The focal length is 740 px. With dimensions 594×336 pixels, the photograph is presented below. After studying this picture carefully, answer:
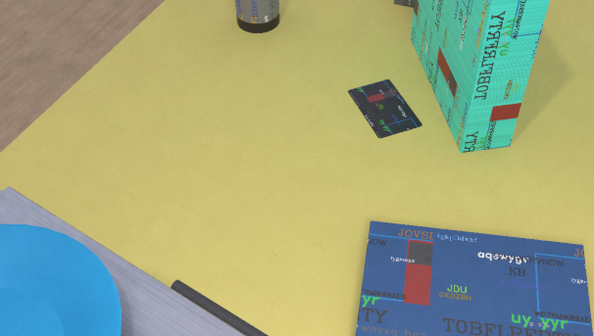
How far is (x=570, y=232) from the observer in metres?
0.71

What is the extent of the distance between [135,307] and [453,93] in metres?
0.44

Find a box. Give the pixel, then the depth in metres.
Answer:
(476, 328), 0.608 metres

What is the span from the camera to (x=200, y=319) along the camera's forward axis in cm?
47.4

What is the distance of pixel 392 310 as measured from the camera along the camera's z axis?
62.2 centimetres

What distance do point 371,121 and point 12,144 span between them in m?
0.40

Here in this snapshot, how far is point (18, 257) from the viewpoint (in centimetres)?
49.6

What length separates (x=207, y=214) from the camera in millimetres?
736

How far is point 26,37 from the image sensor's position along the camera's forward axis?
202.5 centimetres

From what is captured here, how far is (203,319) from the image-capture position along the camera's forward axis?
474mm

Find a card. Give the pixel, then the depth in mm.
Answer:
(384, 109), 835 mm

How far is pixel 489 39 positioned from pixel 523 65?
0.05 metres

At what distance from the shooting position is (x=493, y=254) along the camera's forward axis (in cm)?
66.0

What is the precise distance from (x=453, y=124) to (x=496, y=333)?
266 mm

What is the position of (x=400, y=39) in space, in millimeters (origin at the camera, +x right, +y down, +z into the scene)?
(129, -160, 922)

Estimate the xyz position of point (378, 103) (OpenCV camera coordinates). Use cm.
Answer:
(9.3, -7.4, 84.2)
